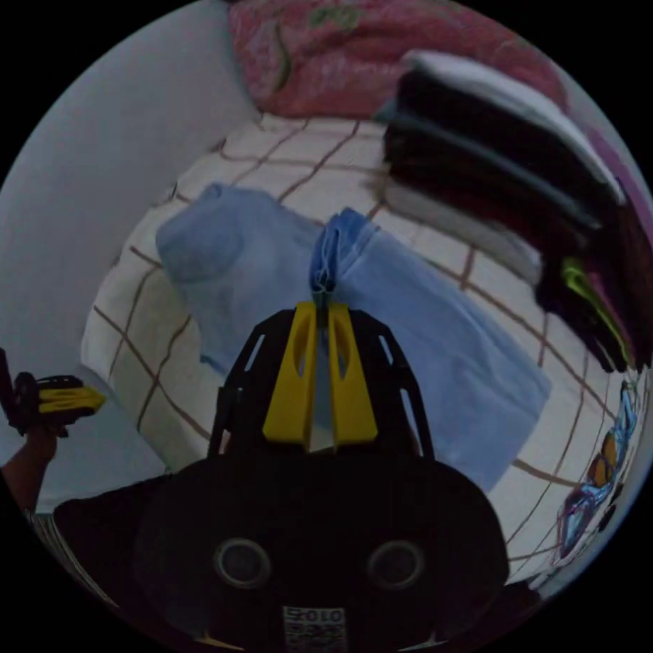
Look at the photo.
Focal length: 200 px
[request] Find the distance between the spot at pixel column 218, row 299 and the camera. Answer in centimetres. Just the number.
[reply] 33.6
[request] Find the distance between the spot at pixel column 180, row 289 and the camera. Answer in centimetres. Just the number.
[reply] 36.1
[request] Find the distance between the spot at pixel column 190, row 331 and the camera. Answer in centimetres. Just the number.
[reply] 34.5
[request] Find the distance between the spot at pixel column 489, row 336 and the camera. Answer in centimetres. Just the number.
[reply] 26.1
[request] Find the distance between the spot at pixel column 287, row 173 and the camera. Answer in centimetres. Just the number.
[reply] 46.8
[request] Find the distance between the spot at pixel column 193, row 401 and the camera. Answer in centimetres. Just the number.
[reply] 31.0
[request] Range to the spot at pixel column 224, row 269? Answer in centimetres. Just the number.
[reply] 34.7
